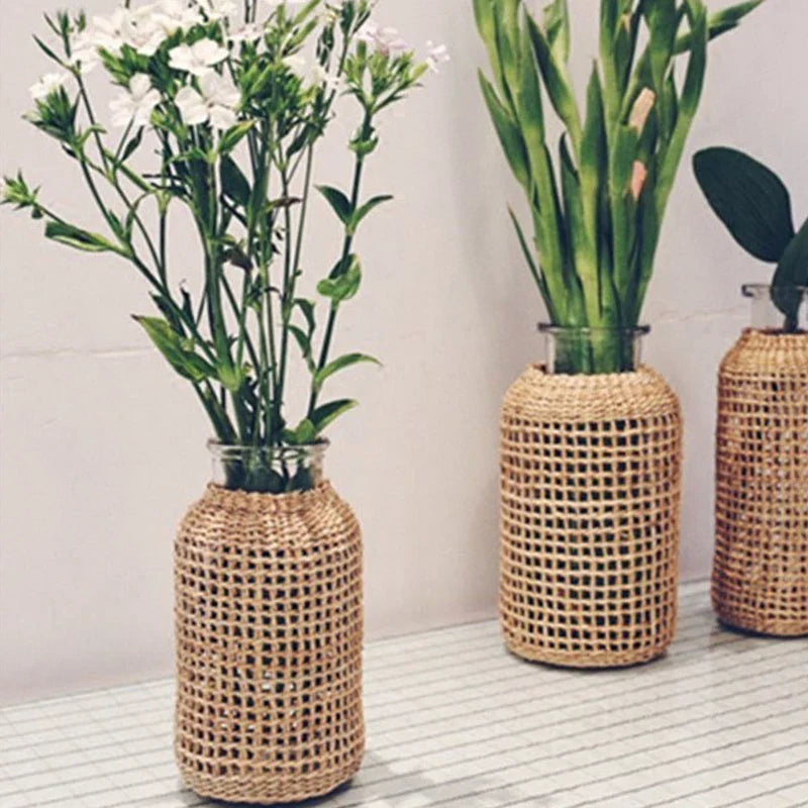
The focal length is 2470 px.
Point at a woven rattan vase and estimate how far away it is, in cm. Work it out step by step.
Position in the image: (589, 518)
Opposite edges: (587, 666), (593, 377)
Size in the image = √((593 − 587)² + (666 − 377)²) = 289 px
True size ≈ 17.8 cm
Distance = focal length × true size / size in the image = 2470 × 17.8 / 289 = 152.1 cm
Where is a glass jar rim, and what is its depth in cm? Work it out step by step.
Position in the image: (275, 450)
Opposite edges: (208, 449), (330, 444)
Size in the image = √((330 − 208)² + (449 − 444)²) = 122 px
True size ≈ 6.4 cm
Distance = focal length × true size / size in the image = 2470 × 6.4 / 122 = 129.6 cm
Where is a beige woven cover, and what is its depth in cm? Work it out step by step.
Position in the image: (269, 646)
Opposite edges: (266, 801), (269, 495)
Size in the image = √((269 − 266)² + (801 − 495)²) = 306 px
True size ≈ 16.0 cm
Distance = focal length × true size / size in the image = 2470 × 16.0 / 306 = 129.2 cm
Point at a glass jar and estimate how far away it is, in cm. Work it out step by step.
Position in the image: (268, 468)
Opposite edges: (213, 467), (322, 468)
Size in the image = √((322 − 213)² + (468 − 467)²) = 109 px
True size ≈ 5.7 cm
Distance = focal length × true size / size in the image = 2470 × 5.7 / 109 = 129.2 cm
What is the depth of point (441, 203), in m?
1.581
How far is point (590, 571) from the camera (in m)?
1.512
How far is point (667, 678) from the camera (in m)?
1.514
